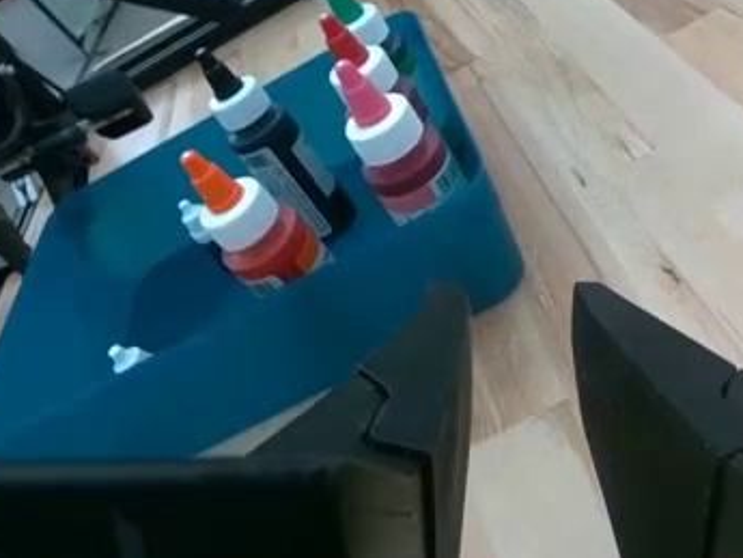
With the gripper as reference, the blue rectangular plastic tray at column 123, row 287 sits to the left.
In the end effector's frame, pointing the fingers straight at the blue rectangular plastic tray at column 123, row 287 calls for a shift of 21.4 cm left and 15.1 cm down.
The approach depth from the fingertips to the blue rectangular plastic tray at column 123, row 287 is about 28.3 cm.
